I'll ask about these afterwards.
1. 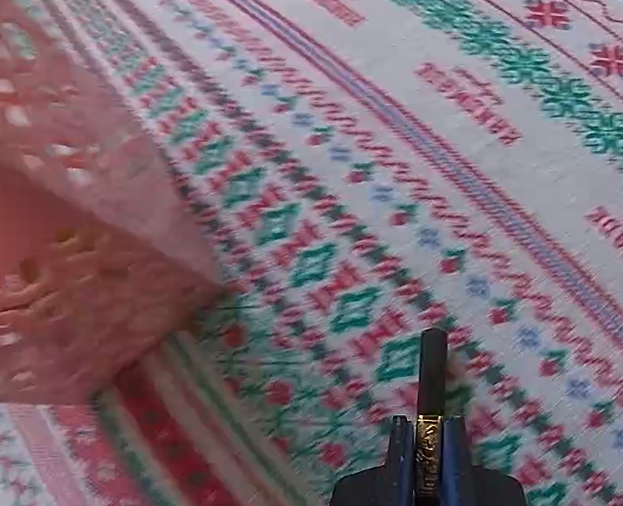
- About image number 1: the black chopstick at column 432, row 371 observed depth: 13.8 cm
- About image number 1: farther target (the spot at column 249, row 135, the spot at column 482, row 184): the spot at column 249, row 135
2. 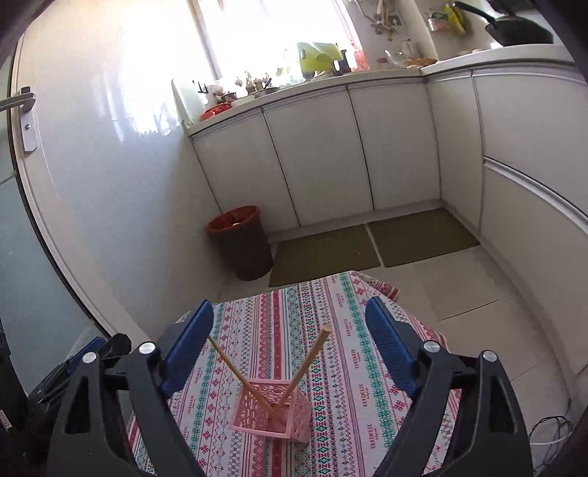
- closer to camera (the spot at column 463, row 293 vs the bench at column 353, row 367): the bench at column 353, row 367
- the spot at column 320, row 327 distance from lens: 41.2 cm
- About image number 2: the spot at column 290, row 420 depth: 19.3 cm
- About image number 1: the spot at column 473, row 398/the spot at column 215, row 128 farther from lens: the spot at column 215, row 128
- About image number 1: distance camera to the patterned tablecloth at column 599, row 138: 15.0 cm
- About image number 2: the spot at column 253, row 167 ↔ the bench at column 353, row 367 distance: 97.3 cm
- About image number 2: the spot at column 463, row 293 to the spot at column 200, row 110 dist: 151.5 cm
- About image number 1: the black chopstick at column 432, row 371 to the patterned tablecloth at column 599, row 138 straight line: 9.6 cm
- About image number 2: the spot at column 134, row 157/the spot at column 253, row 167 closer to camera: the spot at column 134, row 157
